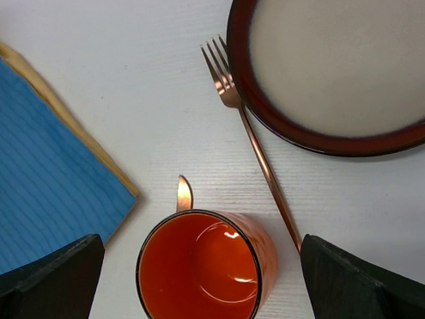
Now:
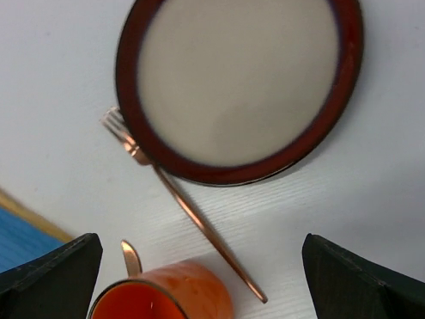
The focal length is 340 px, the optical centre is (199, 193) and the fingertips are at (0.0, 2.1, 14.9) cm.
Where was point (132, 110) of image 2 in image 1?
[238, 46]
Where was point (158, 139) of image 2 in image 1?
[255, 84]
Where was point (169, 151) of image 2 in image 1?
[264, 100]
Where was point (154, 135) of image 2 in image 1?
[254, 79]
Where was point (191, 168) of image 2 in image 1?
[282, 123]
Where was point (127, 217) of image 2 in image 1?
[193, 154]
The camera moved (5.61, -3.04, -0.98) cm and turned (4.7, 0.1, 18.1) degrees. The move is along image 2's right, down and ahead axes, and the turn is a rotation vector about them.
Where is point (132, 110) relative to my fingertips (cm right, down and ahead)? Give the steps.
In image 1: (238, 46)
Lens distortion: small
Without the rotation = (238, 46) rotated by (-4.7, -0.1, -18.1) degrees = (194, 73)
Shift in x = 194 - 132 = 62 px
Pixels from centre = 194 - 199 = -5 px
Depth = (focal length * move right - pixels from centre * move ahead) / shift = (340 * 5.61 - (-5) * (-0.98)) / 62 = (1907.4 - 4.9) / 62 = 1902.5 / 62 = 30.7 cm
Right of the camera = (x - centre x) * depth / focal length = (132 - 199) * 30.7 / 340 = -6.0 cm
Down from the camera = (y - centre y) * depth / focal length = (110 - 193) * 30.7 / 340 = -7.5 cm
From the fingertips = (right, down, depth) - fingertips = (-6.0, -7.5, 30.7) - (0.0, 2.1, 14.9) = (-6.0, -9.6, 15.8) cm
Is that point where the fingertips would close? no
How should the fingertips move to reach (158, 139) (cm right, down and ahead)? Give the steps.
In image 1: (255, 84)
Lens distortion: small
Without the rotation = (255, 84) rotated by (-4.7, -0.1, -18.1) degrees = (222, 102)
Shift in x = 222 - 158 = 64 px
Pixels from centre = 222 - 199 = 23 px
Depth = (focal length * move right - pixels from centre * move ahead) / shift = (340 * 5.61 - 23 * (-0.98)) / 64 = (1907.4 - (-22.54)) / 64 = 1929.94 / 64 = 30.2 cm
Right of the camera = (x - centre x) * depth / focal length = (158 - 199) * 30.2 / 340 = -3.6 cm
Down from the camera = (y - centre y) * depth / focal length = (139 - 193) * 30.2 / 340 = -4.8 cm
From the fingertips = (right, down, depth) - fingertips = (-3.6, -4.8, 30.2) - (0.0, 2.1, 14.9) = (-3.6, -6.9, 15.3) cm
Is that point where the fingertips would close? no
